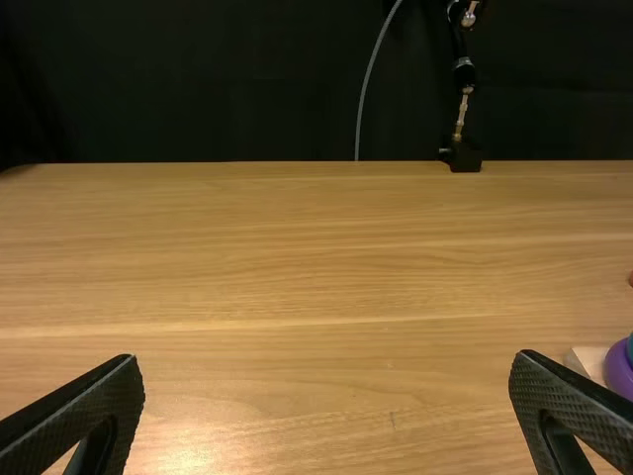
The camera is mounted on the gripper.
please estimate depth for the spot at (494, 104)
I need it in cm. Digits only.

70.8

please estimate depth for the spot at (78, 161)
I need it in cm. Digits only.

66.9

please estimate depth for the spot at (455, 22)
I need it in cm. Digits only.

48.7

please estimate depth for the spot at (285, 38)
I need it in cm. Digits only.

60.2

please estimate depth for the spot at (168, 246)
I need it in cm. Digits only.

39.8

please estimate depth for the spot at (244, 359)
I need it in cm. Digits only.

27.8

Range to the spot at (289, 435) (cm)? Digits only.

23.0

